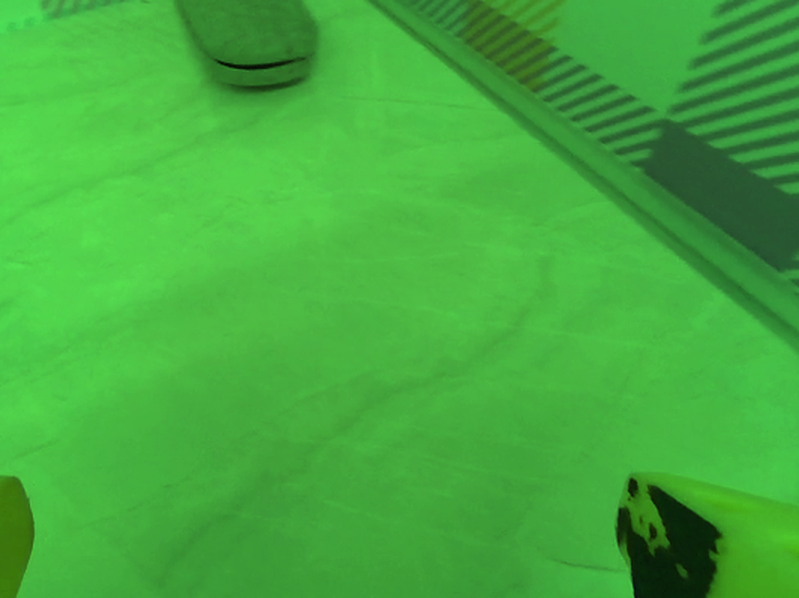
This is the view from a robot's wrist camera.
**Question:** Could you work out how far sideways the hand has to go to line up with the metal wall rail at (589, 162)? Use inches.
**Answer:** Close to 4.9 inches to the right.

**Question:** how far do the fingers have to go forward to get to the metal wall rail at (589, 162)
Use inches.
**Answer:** 7.9 inches ahead.

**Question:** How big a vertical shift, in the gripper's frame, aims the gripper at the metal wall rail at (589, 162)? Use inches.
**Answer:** The metal wall rail at (589, 162) is 0.1 inches up.

